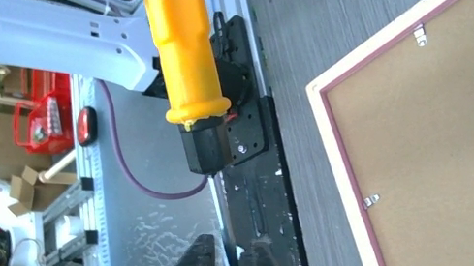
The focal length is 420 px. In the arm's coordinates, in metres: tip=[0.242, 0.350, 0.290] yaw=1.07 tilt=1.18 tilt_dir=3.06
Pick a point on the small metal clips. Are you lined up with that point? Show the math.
Small metal clips: at (370, 198)
Going straight down, the gripper lands at: (467, 249)
Offset right in the picture ≈ -0.084 m
Offset up in the picture ≈ 0.050 m
Picture right, in the arm's axes = (cos(yaw), sin(yaw)) = (cos(1.07), sin(1.07)) = (0.480, 0.877)
Picture up, in the arm's axes = (-sin(yaw), cos(yaw)) = (-0.877, 0.480)
Move = offset right × picture right + offset up × picture up = -0.084 × (0.480, 0.877) + 0.050 × (-0.877, 0.480) = (-0.084, -0.050) m
Goal = tip + move = (0.242, 0.350) + (-0.084, -0.050) = (0.158, 0.300) m
Length of the move = √((-0.084)² + (-0.050)²) = 0.098 m
Lined up (within 0.02 m)? 0.098 ≥ 0.02, so no
